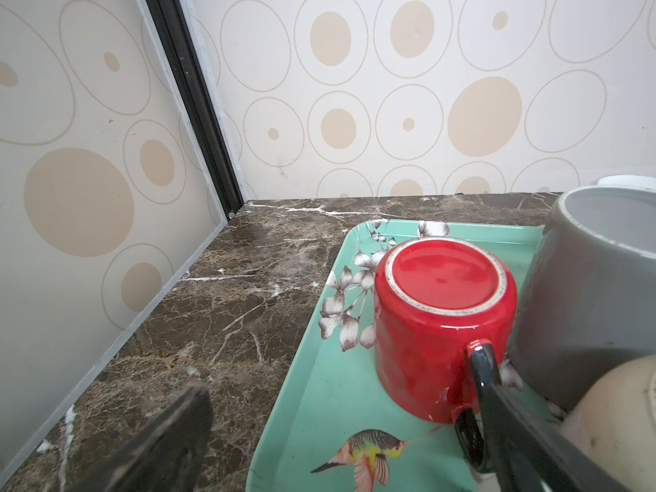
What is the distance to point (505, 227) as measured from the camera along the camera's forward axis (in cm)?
31.4

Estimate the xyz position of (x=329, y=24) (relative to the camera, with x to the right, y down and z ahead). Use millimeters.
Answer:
(3, -283, 378)

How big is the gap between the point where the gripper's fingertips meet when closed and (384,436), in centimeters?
11.0

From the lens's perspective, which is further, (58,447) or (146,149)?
(146,149)

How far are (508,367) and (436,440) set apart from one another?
8.1 cm

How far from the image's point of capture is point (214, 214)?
51.6 cm

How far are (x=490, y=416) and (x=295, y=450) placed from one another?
5.43 inches

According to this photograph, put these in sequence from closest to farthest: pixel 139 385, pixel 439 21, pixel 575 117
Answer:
pixel 139 385 → pixel 439 21 → pixel 575 117

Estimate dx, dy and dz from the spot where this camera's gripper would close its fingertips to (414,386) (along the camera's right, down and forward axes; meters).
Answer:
(0.049, 0.033, 0.078)

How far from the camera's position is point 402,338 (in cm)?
16.0

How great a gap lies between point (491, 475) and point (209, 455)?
178 millimetres

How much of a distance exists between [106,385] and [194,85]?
377 mm

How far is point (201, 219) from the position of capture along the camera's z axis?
48.0 cm

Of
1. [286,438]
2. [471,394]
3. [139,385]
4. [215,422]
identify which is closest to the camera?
[471,394]

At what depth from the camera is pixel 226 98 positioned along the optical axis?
0.455 metres

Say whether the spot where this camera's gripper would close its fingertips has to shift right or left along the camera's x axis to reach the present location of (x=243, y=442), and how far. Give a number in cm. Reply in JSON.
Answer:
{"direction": "left", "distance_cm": 6.4}

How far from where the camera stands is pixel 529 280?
180mm

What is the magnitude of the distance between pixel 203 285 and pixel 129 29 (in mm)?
308

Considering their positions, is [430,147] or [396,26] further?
[430,147]

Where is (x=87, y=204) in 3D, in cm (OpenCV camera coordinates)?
(-25.2, -4.1, 31.0)

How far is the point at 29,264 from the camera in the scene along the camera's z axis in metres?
0.264

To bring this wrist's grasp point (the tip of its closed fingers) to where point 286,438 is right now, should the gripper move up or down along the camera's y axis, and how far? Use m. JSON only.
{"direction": "down", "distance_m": 0.067}

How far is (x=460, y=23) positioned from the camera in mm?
349

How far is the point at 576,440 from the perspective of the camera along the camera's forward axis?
0.103m

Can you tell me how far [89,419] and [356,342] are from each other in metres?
0.212

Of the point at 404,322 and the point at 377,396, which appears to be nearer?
the point at 404,322

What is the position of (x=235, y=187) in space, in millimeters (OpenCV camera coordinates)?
(-169, -101, 524)
